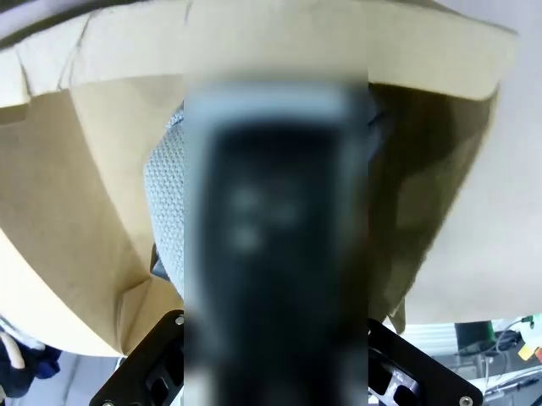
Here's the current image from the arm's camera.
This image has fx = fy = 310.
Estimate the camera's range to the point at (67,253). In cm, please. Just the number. 16.2
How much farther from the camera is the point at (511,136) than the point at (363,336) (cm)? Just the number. 6.1
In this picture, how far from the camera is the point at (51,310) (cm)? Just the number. 16.9
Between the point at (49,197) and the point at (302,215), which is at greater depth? point at (49,197)
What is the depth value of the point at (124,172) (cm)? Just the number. 18.8
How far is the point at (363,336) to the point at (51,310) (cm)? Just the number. 20.6
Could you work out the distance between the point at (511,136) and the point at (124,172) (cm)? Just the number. 24.3
